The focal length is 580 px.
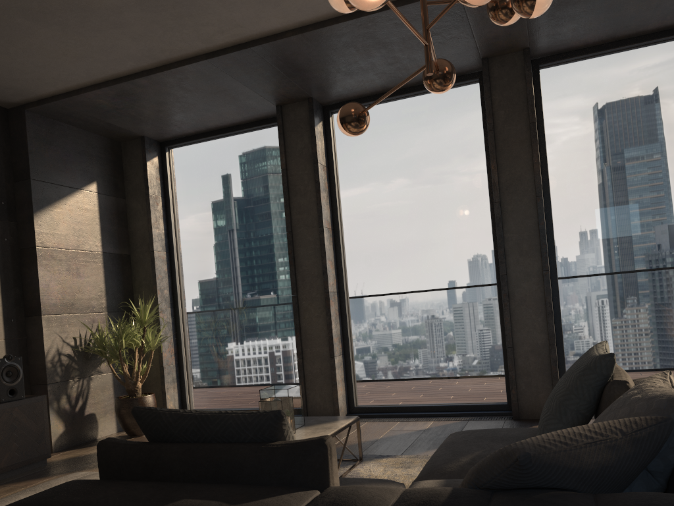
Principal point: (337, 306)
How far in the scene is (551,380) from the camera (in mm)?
4716

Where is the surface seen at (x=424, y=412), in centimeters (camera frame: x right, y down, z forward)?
(79, 97, 529)

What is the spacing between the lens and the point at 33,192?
509cm

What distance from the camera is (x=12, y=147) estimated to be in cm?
514

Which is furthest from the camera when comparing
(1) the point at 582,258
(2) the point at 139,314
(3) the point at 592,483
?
(2) the point at 139,314

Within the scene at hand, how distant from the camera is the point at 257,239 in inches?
234

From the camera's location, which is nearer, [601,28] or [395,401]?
[601,28]

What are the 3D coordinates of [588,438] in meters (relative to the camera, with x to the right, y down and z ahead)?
(0.59, 0.31, 1.36)

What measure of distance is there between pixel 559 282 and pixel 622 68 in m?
1.79

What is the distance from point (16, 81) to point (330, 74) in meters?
2.51

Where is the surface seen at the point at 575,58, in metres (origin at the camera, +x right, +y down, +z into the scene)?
(1.98, -2.06, 4.84)

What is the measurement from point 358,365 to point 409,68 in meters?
2.69

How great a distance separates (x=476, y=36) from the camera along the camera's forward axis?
441 cm

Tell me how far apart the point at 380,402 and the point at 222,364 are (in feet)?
5.76

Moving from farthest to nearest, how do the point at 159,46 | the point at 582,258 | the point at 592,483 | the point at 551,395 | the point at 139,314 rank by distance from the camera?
the point at 139,314
the point at 582,258
the point at 159,46
the point at 551,395
the point at 592,483

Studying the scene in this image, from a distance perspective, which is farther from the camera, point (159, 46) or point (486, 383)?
point (486, 383)

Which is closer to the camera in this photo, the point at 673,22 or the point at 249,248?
the point at 673,22

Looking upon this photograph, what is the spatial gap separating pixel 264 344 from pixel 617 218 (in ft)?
11.3

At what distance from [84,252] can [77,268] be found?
19 cm

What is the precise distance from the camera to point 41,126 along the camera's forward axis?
5.23 metres

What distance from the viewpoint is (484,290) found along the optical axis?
5146 mm

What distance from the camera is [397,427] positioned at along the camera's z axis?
4.91m

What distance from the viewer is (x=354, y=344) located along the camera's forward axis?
5595mm
